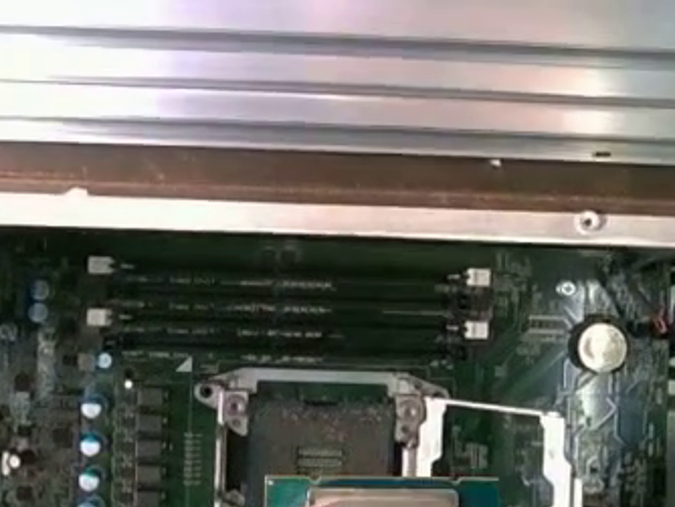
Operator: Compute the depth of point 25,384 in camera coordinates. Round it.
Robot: Its depth is about 32 centimetres.
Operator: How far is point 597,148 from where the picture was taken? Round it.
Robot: Point 597,148 sits about 36 centimetres away.
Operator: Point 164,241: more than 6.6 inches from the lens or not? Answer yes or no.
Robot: Yes.
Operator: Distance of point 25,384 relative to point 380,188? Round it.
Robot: About 21 centimetres apart.
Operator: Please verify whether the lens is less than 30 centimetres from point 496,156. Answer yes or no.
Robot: Yes.
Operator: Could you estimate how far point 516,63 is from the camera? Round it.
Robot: Looks like 36 centimetres.
